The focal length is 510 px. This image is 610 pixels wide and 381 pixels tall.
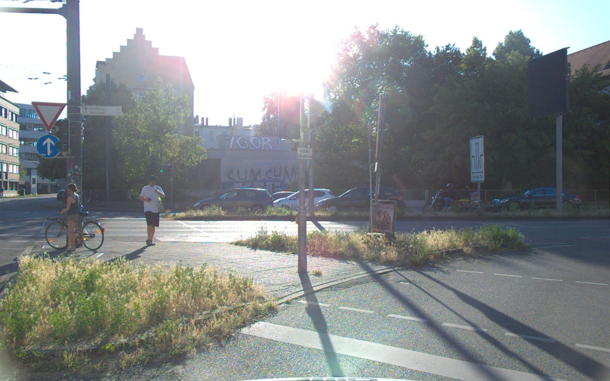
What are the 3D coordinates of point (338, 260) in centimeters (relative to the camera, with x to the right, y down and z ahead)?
(61, 149, 1103)

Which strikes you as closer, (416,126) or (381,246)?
(381,246)

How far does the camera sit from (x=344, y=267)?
10.00 m

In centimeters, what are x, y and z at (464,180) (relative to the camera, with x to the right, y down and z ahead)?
(1299, -52, 4311)

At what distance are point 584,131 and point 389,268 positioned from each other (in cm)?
3543

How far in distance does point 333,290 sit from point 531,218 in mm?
17934

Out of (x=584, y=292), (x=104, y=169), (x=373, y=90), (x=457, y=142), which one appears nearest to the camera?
(x=584, y=292)

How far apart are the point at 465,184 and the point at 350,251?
130 ft

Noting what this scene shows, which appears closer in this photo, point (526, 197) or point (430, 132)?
point (526, 197)

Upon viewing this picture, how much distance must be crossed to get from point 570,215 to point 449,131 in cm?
1893

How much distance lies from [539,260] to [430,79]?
138 ft

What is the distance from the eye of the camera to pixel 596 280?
915cm

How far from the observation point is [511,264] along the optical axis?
35.7ft

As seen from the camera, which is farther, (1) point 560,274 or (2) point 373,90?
(2) point 373,90

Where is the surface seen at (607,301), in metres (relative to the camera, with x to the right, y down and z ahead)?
(4.29, 1.57, 7.38)

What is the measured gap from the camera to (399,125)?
174 feet

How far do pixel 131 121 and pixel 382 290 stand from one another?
117 ft

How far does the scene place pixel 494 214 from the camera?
76.0ft

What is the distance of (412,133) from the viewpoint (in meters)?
50.6

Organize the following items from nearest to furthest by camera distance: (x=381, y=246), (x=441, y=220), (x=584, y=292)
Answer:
(x=584, y=292) < (x=381, y=246) < (x=441, y=220)

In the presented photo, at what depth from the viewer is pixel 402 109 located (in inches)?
2052

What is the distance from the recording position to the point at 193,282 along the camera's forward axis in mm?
6581

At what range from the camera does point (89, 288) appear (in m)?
6.46
